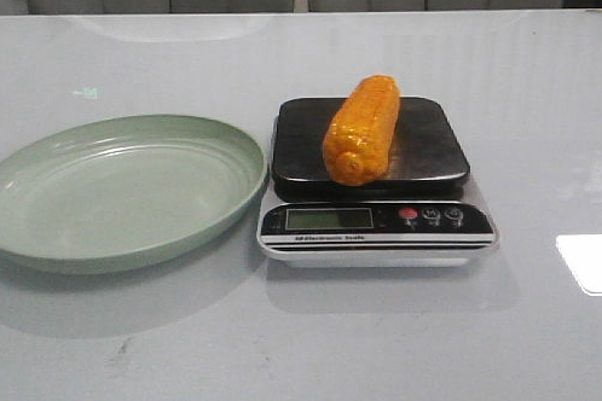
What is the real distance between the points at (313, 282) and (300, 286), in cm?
0.9
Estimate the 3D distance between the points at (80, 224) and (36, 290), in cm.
5.7
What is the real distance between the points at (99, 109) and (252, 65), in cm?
19.6
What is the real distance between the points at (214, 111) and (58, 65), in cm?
27.2
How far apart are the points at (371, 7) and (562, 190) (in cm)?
80.5
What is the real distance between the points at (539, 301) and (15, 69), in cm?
65.2
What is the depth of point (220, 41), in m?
0.828
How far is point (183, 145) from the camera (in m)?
0.501
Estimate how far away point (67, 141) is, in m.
0.481
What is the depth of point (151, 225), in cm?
40.1
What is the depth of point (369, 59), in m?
0.760
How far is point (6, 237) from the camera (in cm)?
38.4
